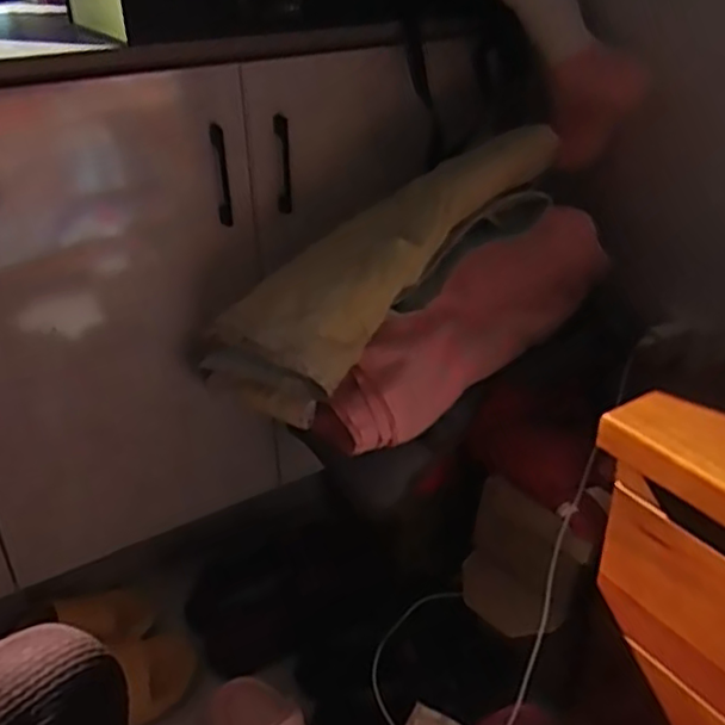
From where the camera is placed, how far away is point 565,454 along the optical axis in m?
0.882

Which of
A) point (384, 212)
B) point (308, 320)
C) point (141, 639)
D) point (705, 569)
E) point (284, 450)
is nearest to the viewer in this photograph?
point (705, 569)

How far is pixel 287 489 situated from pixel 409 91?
0.602 m

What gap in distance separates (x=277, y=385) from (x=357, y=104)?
0.371 meters

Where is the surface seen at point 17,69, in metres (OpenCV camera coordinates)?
(-0.344, -0.292, 0.765)

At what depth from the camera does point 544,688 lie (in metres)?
0.918

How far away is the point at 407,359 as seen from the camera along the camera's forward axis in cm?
86.7

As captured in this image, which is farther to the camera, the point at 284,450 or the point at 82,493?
the point at 284,450

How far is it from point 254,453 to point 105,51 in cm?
57.3

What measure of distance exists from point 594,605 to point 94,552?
667 mm

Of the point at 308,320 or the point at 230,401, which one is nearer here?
the point at 308,320

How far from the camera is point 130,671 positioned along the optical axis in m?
0.964

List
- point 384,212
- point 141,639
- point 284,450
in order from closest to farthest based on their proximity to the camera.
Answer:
point 384,212, point 141,639, point 284,450

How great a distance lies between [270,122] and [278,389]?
1.053ft

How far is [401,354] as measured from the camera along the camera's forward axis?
0.867 m

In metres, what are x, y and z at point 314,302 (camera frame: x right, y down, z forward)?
(-0.052, -0.065, 0.832)

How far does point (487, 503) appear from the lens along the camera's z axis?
2.969ft

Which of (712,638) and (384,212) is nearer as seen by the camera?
(712,638)

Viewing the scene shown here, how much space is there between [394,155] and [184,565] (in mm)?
667

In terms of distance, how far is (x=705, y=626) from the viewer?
2.106 ft

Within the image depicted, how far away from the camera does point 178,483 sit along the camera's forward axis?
43.42 inches

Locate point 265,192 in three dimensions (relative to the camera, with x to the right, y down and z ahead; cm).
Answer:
(-11.9, -20.9, 94.1)

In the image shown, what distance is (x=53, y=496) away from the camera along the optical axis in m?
1.020
